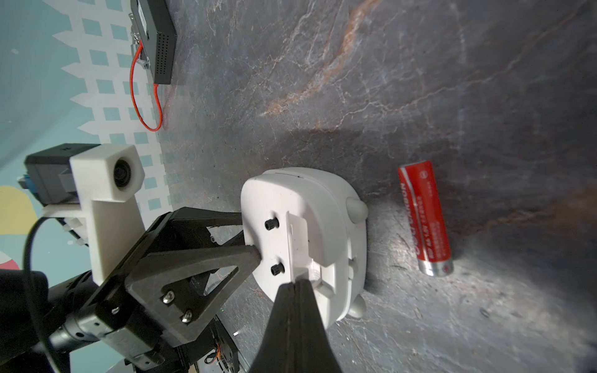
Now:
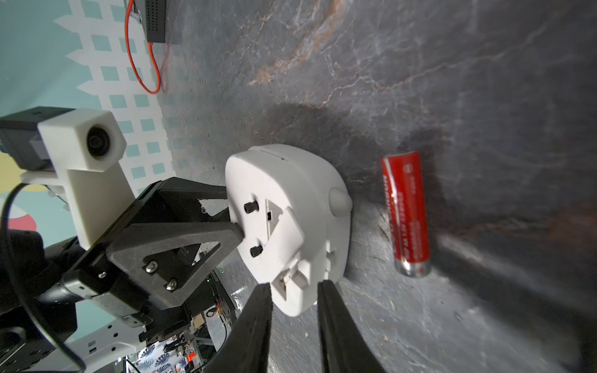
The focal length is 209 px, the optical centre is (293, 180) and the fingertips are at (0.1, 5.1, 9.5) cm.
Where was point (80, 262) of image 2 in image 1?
[95, 297]
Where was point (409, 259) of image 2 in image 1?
[433, 259]
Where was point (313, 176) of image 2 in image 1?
[331, 188]
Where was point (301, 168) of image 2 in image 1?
[318, 182]
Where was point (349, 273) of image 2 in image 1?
[370, 287]
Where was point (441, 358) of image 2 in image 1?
[474, 362]
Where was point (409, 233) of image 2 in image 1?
[431, 233]
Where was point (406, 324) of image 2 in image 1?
[434, 331]
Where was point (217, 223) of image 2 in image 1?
[235, 247]
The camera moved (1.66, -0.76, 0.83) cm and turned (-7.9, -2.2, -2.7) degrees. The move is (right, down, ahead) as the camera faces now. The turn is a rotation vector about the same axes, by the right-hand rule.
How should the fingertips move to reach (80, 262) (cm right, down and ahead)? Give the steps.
Same point in image 1: (95, 297)
Lens distortion: small
With the camera's turn undone = (95, 297) rotated by (7.9, 2.2, 2.7) degrees = (117, 250)
Parallax in x = 117 - 80 = 37 px
Pixels from centre = 117 - 293 = -176 px
Depth = (focal length * move right - pixels from centre * move ahead) / parallax = (209 * 1.66 - (-176) * 0.83) / 37 = (346.94 - (-146.08)) / 37 = 493.02 / 37 = 13.3 cm
Right of the camera ≈ -13.6 cm
Down from the camera ≈ 4.9 cm
From the fingertips = (right, down, depth) - fingertips = (-13.6, 4.9, 13.3) - (0.1, 5.1, 9.5) = (-13.7, -0.2, 3.8) cm
Between the fingers? no
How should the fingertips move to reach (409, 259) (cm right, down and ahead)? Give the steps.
Same point in image 1: (433, 259)
Lens distortion: small
With the camera's turn undone = (433, 259) rotated by (7.9, 2.2, 2.7) degrees = (435, 236)
Parallax in x = 435 - 409 = 26 px
Pixels from centre = 435 - 293 = 142 px
Depth = (focal length * move right - pixels from centre * move ahead) / parallax = (209 * 1.66 - 142 * 0.83) / 26 = (346.94 - 117.86) / 26 = 229.08 / 26 = 8.8 cm
Right of the camera ≈ 4.9 cm
Down from the camera ≈ 3.1 cm
From the fingertips = (right, down, depth) - fingertips = (4.9, 3.1, 8.8) - (0.1, 5.1, 9.5) = (4.8, -2.0, -0.7) cm
Between the fingers? no
